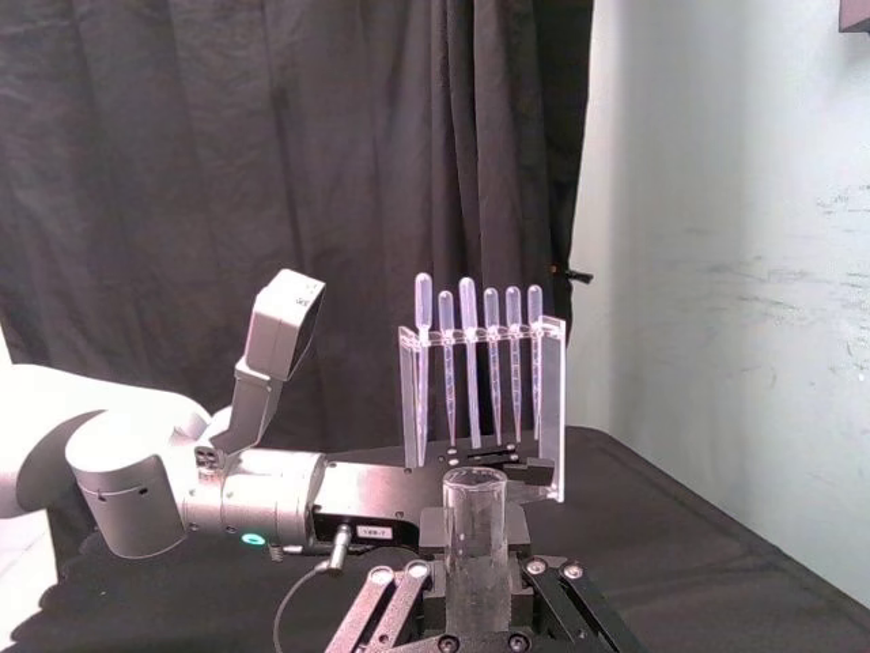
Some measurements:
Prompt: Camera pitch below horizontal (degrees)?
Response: 8 degrees.

